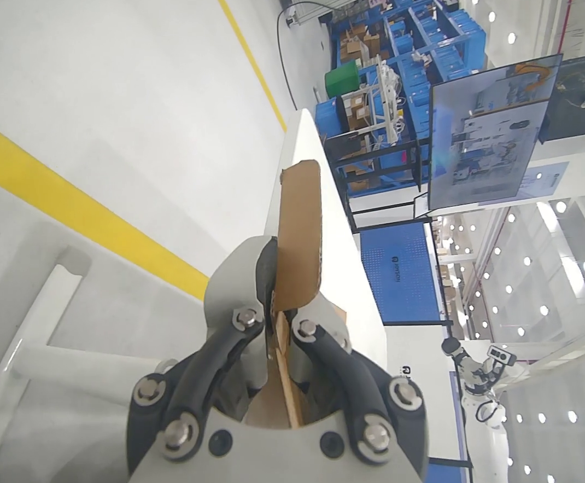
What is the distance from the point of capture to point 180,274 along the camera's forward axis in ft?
2.88

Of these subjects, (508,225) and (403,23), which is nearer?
(403,23)

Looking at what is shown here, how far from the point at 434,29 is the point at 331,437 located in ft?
18.48

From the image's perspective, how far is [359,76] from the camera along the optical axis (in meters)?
3.79

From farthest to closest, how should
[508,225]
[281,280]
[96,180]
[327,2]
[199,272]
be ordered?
[508,225] > [327,2] > [199,272] > [96,180] > [281,280]

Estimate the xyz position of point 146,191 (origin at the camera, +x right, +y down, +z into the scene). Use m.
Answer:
(-0.462, -0.160, 0.806)

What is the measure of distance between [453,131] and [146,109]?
2.24m

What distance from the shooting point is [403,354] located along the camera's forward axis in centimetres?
314.9

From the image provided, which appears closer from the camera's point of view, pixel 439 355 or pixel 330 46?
pixel 439 355

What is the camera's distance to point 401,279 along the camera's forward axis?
3669 millimetres

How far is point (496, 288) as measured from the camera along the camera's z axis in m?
5.67

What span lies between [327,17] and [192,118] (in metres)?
4.80

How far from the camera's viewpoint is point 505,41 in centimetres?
488.0

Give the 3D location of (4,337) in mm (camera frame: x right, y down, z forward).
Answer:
(-556, 182, 428)

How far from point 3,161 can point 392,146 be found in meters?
2.72

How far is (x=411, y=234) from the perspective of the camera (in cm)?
397.4

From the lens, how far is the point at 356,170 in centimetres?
324.6

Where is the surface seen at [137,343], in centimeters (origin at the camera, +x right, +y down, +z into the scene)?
(-43.5, 28.6, 68.4)

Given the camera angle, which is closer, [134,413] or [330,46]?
[134,413]

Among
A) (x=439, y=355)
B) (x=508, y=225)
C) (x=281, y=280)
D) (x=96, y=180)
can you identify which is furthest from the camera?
(x=508, y=225)

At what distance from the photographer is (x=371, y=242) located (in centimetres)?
417.9

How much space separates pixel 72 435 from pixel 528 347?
241.07 inches

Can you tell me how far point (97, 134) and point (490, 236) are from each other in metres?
6.61
